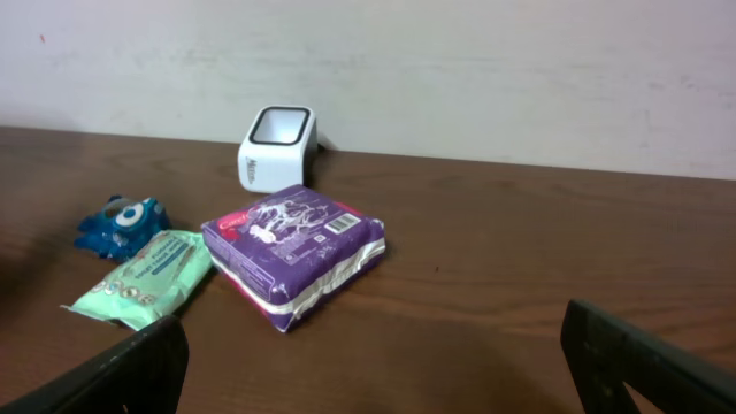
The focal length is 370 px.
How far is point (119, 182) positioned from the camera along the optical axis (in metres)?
0.528

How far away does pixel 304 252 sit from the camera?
30.3 centimetres

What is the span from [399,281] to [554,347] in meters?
0.140

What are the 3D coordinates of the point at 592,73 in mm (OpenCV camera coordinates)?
(309, -179, 501)

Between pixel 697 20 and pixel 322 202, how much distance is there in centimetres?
51.0

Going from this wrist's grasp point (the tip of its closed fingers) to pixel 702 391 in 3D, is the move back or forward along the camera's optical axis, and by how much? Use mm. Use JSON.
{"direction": "back", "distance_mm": 38}

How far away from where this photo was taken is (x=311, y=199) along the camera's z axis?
36.3 cm

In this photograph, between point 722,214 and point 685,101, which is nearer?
point 722,214

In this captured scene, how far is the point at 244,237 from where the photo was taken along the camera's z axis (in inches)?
12.57

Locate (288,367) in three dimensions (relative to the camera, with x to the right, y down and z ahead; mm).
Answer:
(-57, 121, 277)

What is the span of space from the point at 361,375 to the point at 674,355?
235 mm

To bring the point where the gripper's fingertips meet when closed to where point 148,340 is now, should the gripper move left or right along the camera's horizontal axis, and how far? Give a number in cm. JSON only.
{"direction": "left", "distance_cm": 4.7}

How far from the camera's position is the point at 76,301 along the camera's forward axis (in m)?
0.300

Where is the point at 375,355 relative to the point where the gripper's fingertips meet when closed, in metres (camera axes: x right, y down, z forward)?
(0.009, 0.081, 0.191)

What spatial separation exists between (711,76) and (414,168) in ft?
1.313

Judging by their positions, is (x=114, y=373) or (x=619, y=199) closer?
(x=114, y=373)

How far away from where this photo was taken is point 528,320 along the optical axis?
12.45 inches

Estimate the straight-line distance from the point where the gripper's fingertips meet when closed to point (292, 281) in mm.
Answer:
199

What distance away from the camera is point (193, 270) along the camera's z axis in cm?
33.7

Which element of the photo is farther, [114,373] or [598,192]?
[598,192]

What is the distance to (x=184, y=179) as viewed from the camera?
21.10 inches

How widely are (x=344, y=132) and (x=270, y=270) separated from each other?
1.192 ft

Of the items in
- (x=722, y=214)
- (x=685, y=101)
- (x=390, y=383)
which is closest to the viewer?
(x=390, y=383)

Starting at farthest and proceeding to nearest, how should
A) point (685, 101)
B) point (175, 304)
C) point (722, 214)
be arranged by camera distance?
point (685, 101) → point (722, 214) → point (175, 304)

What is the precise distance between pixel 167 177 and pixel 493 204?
45.9cm

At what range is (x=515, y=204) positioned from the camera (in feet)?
1.584

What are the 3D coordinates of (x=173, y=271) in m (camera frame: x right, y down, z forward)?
(-0.169, 0.059, 0.328)
